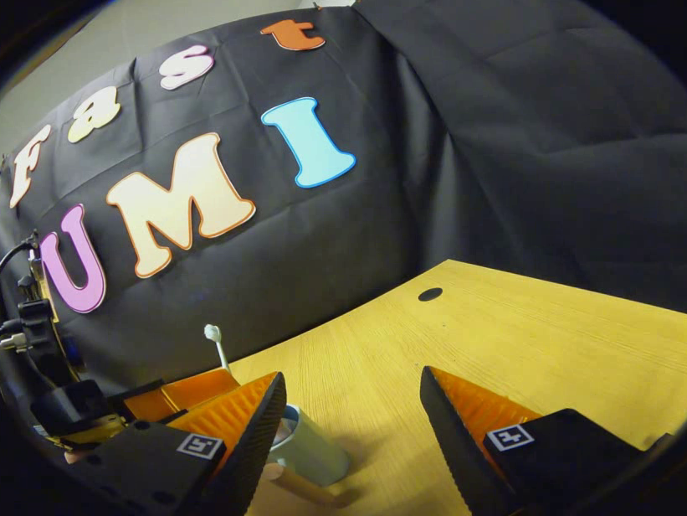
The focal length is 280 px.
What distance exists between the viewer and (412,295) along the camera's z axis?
0.554m

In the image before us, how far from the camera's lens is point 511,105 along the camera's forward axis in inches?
19.38

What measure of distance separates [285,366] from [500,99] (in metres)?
0.901

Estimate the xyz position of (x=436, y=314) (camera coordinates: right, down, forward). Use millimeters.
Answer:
(156, 108, 423)

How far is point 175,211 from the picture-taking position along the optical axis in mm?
617

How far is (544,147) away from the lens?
0.480 m

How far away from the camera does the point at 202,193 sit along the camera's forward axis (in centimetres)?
63.7

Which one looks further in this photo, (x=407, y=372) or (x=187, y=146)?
(x=187, y=146)

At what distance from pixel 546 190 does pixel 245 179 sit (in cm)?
80.3

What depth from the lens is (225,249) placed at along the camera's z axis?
2.083 feet

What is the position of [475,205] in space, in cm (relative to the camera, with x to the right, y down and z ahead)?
(39.4, -17.9, 71.9)

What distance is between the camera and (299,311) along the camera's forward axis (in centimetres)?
65.0

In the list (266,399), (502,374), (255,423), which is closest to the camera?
(255,423)

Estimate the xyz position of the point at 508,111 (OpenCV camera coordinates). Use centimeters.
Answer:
(43.6, -44.6, 51.3)

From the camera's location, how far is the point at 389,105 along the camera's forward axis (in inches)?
28.02

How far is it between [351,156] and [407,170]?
0.165 m

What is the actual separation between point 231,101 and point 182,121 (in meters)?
0.172

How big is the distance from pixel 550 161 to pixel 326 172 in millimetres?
599

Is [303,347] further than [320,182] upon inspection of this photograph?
No

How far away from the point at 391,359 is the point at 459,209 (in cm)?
55.2

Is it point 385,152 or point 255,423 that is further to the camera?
point 385,152

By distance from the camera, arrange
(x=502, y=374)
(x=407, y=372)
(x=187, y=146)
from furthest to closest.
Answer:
(x=187, y=146) > (x=407, y=372) > (x=502, y=374)

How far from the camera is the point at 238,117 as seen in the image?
0.660 m
